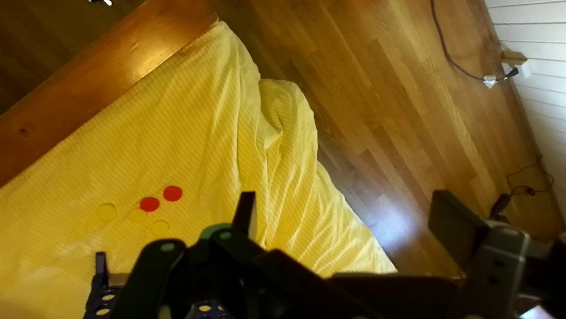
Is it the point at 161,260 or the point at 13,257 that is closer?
the point at 161,260

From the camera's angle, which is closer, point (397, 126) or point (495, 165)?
point (397, 126)

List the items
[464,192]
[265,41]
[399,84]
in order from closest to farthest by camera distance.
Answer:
1. [265,41]
2. [399,84]
3. [464,192]

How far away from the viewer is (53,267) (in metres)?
0.61

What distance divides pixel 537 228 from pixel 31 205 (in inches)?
94.68

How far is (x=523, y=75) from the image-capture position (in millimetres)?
1485

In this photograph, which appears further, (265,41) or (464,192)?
(464,192)

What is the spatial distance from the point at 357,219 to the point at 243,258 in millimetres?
804

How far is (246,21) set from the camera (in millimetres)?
1237

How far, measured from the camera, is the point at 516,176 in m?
1.76

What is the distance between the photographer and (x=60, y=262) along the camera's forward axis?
60.8 cm

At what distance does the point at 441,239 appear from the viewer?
0.491 ft

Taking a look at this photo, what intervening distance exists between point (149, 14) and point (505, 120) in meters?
1.74

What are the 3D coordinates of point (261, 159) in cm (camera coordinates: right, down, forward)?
(-4.1, -0.3, 57.8)

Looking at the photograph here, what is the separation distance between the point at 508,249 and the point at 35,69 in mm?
1325

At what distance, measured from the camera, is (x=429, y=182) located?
1.68 m

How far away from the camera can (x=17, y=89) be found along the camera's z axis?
1.06 metres

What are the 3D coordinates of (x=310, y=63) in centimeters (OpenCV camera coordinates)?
(10.7, -40.4, 133.8)

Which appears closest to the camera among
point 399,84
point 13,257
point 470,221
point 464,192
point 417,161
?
point 470,221

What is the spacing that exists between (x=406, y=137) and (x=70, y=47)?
1393 mm

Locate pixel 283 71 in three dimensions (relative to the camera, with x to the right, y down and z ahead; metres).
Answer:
(-0.004, -0.370, 1.328)

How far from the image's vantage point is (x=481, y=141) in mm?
1639

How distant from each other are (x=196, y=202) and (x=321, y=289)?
1.815 ft
